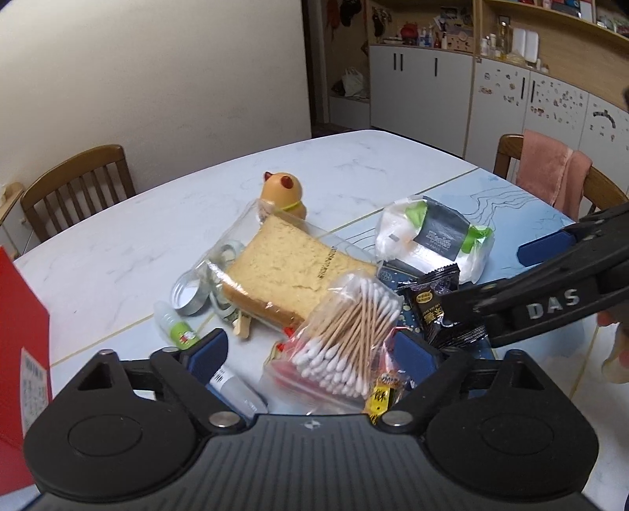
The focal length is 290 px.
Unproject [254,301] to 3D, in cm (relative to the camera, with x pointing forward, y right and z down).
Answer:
(19.6, -3.8, 2.7)

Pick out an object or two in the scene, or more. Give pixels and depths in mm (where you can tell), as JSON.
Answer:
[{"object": "bagged bread slice", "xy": [291, 271], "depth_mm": 216}, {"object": "yellow sachet", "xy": [383, 397], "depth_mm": 150}, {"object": "green-labelled glue bottle", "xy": [177, 326], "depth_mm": 213}, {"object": "red box", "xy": [20, 354]}, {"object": "yellow bear toy", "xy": [283, 193], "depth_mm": 269}, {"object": "black snack packet", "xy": [437, 309]}]

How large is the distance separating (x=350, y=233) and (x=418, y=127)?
2193mm

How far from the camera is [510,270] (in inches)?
10.18

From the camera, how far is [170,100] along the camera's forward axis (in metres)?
0.889

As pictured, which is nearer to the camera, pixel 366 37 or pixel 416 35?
pixel 416 35

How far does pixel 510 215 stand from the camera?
0.335 meters

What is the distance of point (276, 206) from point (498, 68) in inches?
78.16

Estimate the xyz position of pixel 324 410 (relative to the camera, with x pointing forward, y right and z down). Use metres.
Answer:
(0.171, 0.008, 0.095)

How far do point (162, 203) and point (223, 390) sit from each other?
337 millimetres

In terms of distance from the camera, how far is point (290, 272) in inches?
8.49

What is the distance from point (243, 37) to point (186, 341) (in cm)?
118.7

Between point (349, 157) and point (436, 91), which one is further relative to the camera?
point (436, 91)

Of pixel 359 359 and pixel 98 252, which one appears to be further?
pixel 98 252

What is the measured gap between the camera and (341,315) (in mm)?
176

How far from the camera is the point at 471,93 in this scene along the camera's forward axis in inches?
60.69

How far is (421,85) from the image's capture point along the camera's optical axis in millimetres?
1835

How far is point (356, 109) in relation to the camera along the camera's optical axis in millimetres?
2550
